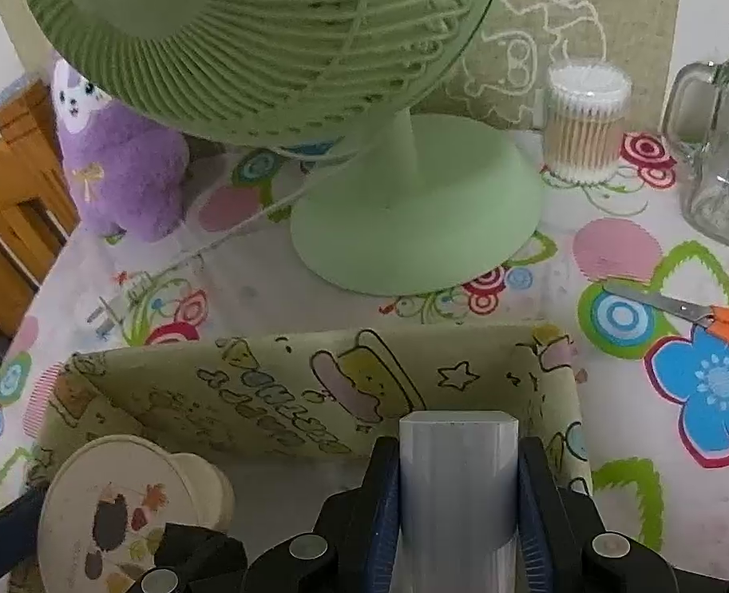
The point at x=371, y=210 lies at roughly 31.4 cm from the camera.
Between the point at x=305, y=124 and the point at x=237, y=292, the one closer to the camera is the point at x=305, y=124.
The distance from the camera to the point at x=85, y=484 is 14.1 cm.
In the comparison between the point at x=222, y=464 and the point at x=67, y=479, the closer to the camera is the point at x=67, y=479.
